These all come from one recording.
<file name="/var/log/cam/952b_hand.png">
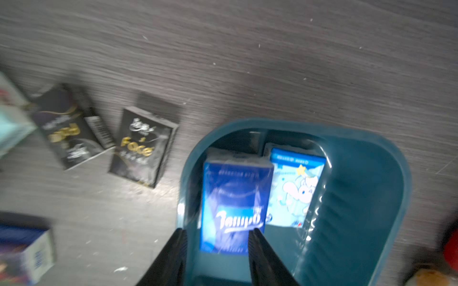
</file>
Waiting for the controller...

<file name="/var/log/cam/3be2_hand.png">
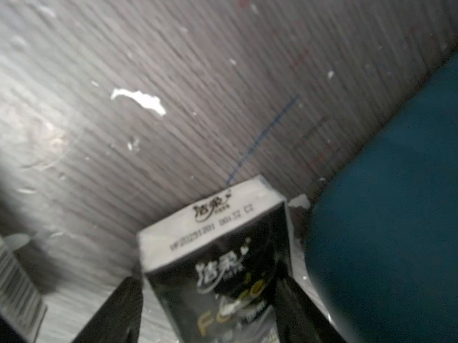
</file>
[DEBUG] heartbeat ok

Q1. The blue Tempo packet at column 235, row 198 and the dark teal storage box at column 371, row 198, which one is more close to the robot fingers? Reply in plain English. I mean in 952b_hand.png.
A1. Closer one's the blue Tempo packet.

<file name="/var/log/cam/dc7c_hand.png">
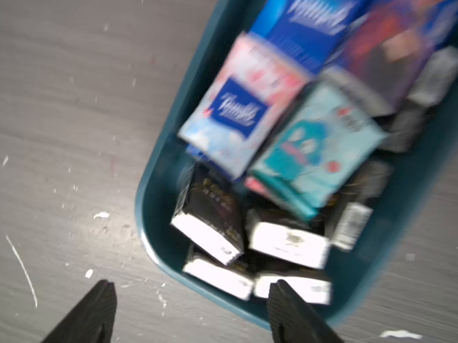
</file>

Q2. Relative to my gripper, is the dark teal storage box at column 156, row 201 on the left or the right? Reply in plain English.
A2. Left, judging by the image.

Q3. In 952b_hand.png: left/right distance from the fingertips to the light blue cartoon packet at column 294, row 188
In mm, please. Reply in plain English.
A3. Roughly 67 millimetres right for the light blue cartoon packet at column 294, row 188.

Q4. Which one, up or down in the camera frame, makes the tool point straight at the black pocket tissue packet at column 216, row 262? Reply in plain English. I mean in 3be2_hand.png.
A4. In the picture, up.

